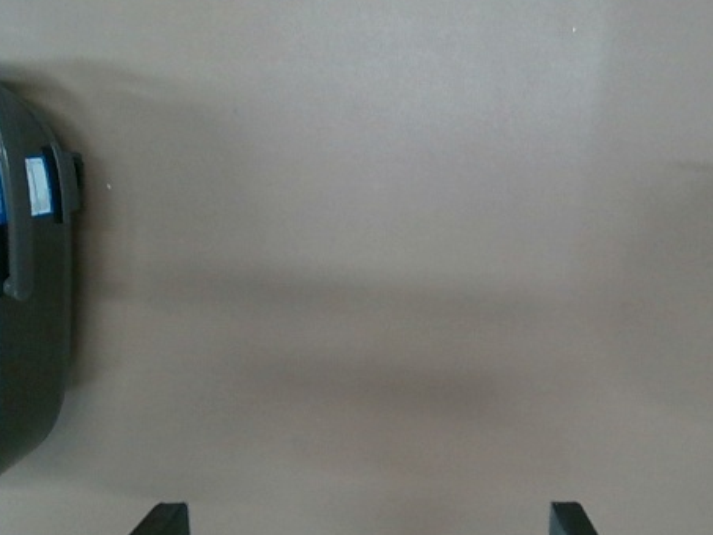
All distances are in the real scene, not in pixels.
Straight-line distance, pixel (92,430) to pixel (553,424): 0.46m.
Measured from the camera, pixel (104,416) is 0.63m away.
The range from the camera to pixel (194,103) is 0.56m.
